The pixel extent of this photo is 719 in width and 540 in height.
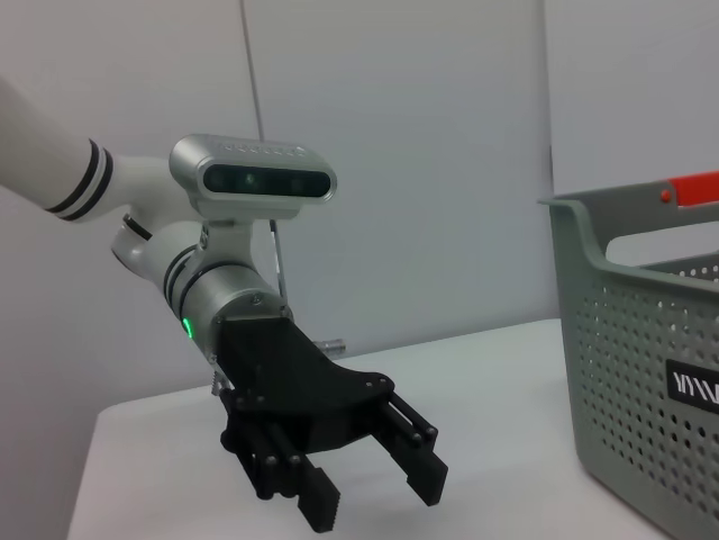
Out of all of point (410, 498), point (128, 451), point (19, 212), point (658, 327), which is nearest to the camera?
point (658, 327)

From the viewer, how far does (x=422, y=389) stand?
2.304ft

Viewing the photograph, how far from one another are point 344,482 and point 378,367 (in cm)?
27.5

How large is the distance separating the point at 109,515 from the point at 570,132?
0.664m

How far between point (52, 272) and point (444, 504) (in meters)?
0.540

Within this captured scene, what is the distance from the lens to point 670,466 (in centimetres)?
38.2

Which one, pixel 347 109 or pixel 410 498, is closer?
pixel 410 498

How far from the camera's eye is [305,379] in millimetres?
386

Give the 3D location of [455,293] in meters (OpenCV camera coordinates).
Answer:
(0.118, 0.028, 0.902)

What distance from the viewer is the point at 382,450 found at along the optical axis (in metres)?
0.571

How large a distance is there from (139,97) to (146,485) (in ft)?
1.426

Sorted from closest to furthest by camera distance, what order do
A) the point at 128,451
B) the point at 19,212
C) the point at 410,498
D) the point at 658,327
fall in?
the point at 658,327, the point at 410,498, the point at 128,451, the point at 19,212

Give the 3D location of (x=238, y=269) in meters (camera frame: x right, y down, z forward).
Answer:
(-0.088, -0.002, 0.468)

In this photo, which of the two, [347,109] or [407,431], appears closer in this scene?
[407,431]

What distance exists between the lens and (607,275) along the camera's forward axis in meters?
0.399

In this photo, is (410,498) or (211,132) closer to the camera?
(410,498)

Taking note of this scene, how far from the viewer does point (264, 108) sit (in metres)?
0.809

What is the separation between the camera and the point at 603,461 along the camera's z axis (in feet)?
1.485

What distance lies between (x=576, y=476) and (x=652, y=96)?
0.426 m

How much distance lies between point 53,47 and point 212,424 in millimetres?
444

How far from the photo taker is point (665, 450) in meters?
0.383

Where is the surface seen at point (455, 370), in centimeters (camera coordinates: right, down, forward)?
(9.8, 10.8, 74.9)

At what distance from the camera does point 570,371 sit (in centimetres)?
47.6
